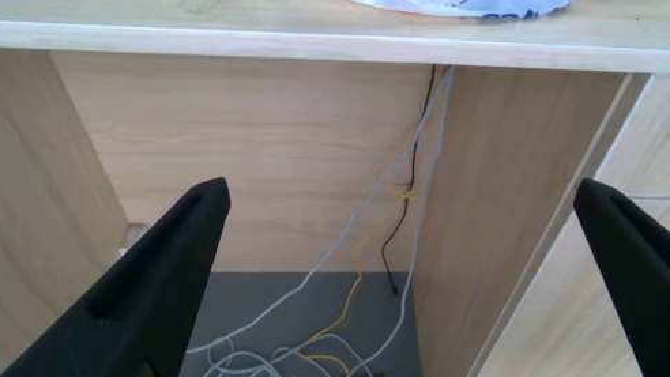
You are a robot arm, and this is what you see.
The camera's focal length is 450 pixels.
Give the 3D distance separating point (0, 312) and point (267, 125). Use m.
0.530
I'm trying to tell which is farther from the camera, point (377, 211) or point (0, 312).
point (377, 211)
please estimate depth for point (569, 10)
Use m.
0.348
Report the point-to-point distance between point (377, 211) and point (267, 136). Use m.
0.321
How far into the scene is point (200, 343), counting from the camera? Use m.
1.125
Are the camera and point (267, 136) separated by more than 2 metres? (Y/N)
N
Give me the range from the camera to point (267, 125). Use m.
0.934
the depth at point (452, 75)? Use m.
0.817
